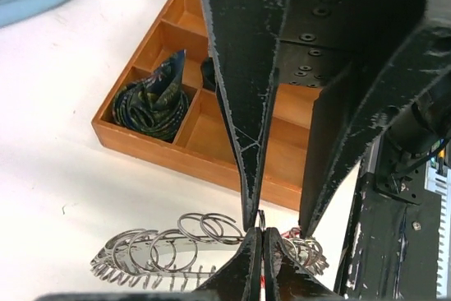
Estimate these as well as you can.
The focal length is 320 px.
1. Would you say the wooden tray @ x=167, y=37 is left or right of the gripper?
Left
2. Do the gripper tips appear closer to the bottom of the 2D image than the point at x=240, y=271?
No
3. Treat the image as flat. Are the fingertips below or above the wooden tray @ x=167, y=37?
Below
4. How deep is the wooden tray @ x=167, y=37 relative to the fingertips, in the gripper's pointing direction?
34.7 cm
